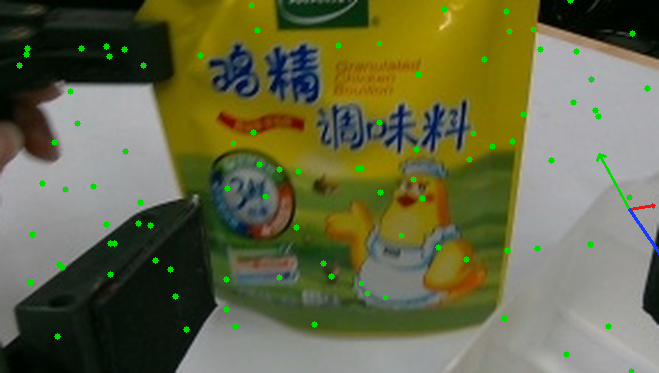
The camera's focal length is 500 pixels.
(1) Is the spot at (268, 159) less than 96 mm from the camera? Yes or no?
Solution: No
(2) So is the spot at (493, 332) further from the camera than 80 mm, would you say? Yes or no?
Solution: Yes
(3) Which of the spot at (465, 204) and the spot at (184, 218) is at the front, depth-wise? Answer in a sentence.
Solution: In the comparison between the spot at (465, 204) and the spot at (184, 218), the closer to the camera is the spot at (184, 218).
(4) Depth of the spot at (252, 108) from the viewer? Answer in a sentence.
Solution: From where the picture was taken, the spot at (252, 108) is about 191 mm away.
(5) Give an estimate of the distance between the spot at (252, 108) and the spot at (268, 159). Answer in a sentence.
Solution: The 3D distance between the spot at (252, 108) and the spot at (268, 159) comes to 20 mm.
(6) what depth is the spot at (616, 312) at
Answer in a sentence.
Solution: The camera is separated from the spot at (616, 312) by 214 mm.
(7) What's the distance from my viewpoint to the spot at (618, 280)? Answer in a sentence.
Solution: The range from the camera to the spot at (618, 280) is 204 mm.
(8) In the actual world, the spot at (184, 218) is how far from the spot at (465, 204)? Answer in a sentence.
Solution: The spot at (184, 218) and the spot at (465, 204) are 139 mm apart.
